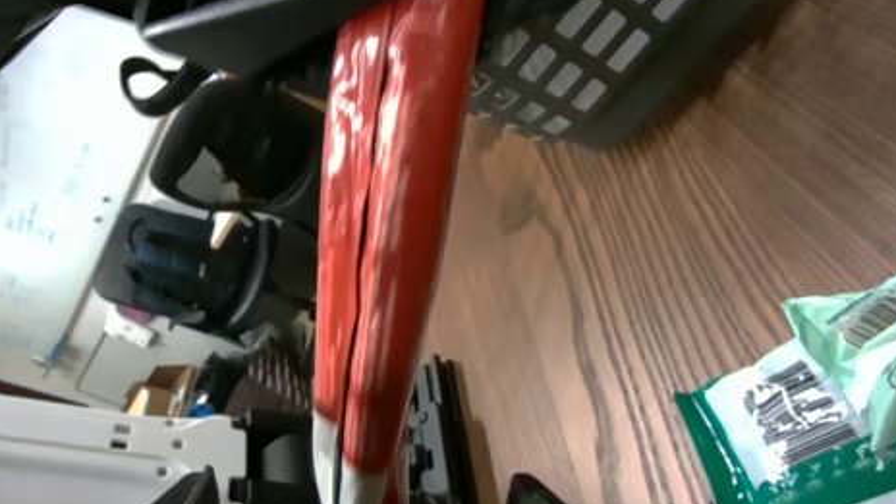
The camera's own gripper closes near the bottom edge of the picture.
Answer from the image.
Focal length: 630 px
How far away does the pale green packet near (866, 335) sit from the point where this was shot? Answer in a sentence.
Its depth is about 8.5 in.
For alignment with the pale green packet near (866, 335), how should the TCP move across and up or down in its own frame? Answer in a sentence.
Go 6.9 in right and 1.5 in down.
